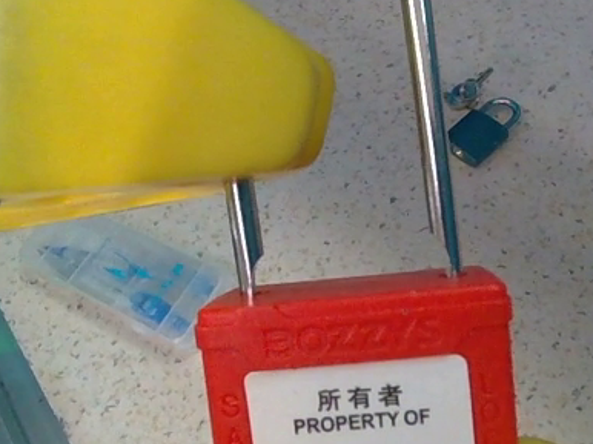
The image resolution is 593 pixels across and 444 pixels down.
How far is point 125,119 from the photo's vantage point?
0.214 ft

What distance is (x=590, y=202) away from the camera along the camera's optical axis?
0.872 ft

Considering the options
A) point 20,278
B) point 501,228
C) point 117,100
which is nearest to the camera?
point 117,100

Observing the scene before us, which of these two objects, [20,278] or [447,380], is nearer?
[447,380]

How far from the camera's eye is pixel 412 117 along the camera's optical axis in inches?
12.97

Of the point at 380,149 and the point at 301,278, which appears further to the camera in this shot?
the point at 380,149

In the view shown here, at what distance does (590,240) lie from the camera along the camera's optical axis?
25.6 cm

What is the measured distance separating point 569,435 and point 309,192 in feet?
0.574

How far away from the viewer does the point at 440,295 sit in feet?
0.225

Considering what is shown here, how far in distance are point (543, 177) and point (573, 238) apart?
0.037 m

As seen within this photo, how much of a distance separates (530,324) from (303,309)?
20.2 centimetres

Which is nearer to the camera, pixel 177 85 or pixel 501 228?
pixel 177 85

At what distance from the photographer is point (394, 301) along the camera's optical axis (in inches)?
2.72

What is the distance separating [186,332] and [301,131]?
0.224m

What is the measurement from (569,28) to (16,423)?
1.172 ft

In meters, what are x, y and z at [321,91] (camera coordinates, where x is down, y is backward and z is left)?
(-0.016, -0.077, -0.003)

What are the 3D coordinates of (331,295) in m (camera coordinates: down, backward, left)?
(0.009, -0.072, -0.004)

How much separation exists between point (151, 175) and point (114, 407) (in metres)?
0.251

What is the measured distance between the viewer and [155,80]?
0.218 ft

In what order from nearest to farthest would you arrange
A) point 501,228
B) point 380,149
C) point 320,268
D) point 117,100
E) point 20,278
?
point 117,100
point 501,228
point 320,268
point 380,149
point 20,278

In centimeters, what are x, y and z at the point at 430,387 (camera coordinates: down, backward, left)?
(1.9, -6.8, -1.6)

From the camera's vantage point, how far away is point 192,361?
29.0 cm

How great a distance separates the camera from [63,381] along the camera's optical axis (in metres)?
0.309
